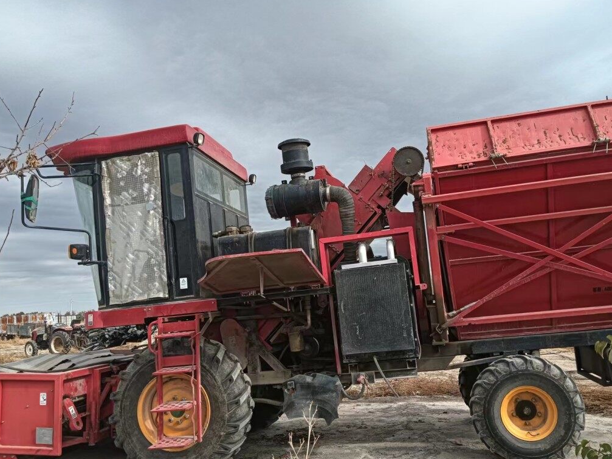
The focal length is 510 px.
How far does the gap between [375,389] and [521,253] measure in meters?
4.96

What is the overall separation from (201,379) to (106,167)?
2590 mm

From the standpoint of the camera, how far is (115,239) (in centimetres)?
577

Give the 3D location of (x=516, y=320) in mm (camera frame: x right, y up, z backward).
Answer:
(2134, -919, -5082)

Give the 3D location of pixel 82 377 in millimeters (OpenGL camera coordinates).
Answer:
(-2486, -1650, -5758)

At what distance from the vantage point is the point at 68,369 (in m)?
6.04

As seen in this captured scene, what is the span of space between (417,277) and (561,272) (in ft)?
4.70

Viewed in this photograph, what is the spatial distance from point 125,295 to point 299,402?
223cm

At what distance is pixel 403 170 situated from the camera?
5.82m

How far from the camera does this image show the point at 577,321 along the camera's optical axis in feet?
16.6

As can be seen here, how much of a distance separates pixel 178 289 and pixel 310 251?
1483 mm

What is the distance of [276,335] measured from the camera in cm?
580

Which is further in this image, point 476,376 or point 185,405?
point 476,376

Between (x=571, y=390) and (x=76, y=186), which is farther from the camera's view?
(x=76, y=186)

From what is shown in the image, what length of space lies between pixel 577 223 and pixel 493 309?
1.17 meters

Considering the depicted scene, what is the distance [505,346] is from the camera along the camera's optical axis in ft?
16.8

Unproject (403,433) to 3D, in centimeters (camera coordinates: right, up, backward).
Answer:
(120, -249, -613)

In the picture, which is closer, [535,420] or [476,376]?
[535,420]

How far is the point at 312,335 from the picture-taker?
19.3 feet

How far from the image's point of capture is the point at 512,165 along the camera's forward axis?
495 centimetres

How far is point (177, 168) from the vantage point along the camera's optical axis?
18.7ft
